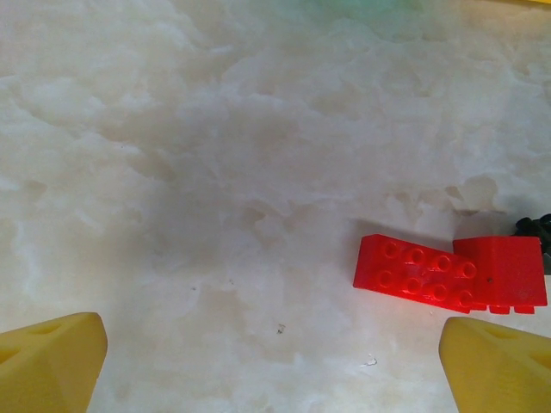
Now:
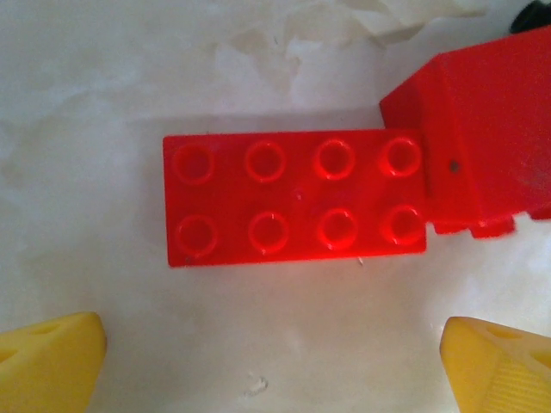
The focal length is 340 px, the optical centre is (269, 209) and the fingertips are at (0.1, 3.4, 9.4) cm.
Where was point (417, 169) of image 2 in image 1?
[473, 277]
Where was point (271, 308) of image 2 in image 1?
[387, 323]
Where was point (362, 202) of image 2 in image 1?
[450, 284]
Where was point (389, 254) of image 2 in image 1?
[455, 310]
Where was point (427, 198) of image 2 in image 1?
[473, 290]
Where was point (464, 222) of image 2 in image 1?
[489, 304]
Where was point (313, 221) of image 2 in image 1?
[429, 286]
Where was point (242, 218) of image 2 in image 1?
[403, 277]
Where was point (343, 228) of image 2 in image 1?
[441, 293]
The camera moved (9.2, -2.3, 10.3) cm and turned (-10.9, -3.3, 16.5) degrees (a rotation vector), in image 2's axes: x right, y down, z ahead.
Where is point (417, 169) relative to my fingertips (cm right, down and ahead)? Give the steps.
Same point in image 1: (473, 277)
Lens distortion: small
Corrected for the turn = (473, 277) rotated by (10.9, 3.3, -16.5) degrees = (502, 148)
Shift in x = 502 - 417 = 85 px
Pixels from centre = 502 - 269 = 233 px
Depth = (focal length * move right - pixels from centre * move ahead) / shift = (340 * 9.2 - 233 * 10.3) / 85 = (3128 - 2399.9) / 85 = 728.1 / 85 = 8.6 cm
Right of the camera = (x - centre x) * depth / focal length = (417 - 269) * 8.6 / 340 = 3.7 cm
Down from the camera = (y - centre y) * depth / focal length = (169 - 209) * 8.6 / 340 = -1.0 cm
Offset = (right, down, depth) - fingertips = (3.7, -1.0, 8.6) - (0.1, 3.4, 9.4) = (3.6, -4.4, -0.8) cm
Is that point where the fingertips would close? no
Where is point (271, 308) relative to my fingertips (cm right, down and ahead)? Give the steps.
Same point in image 1: (387, 323)
Lens distortion: small
Corrected for the turn = (387, 323) rotated by (10.9, 3.3, -16.5) degrees = (423, 217)
Shift in x = 423 - 271 = 152 px
Pixels from centre = 423 - 269 = 154 px
Depth = (focal length * move right - pixels from centre * move ahead) / shift = (340 * 9.2 - 154 * 10.3) / 152 = (3128 - 1586.2) / 152 = 1541.8 / 152 = 10.1 cm
Right of the camera = (x - centre x) * depth / focal length = (271 - 269) * 10.1 / 340 = 0.1 cm
Down from the camera = (y - centre y) * depth / focal length = (308 - 209) * 10.1 / 340 = 2.9 cm
Offset = (right, down, depth) - fingertips = (0.1, 2.9, 10.1) - (0.1, 3.4, 9.4) = (0.0, -0.5, 0.7) cm
Is that point where the fingertips would close? maybe
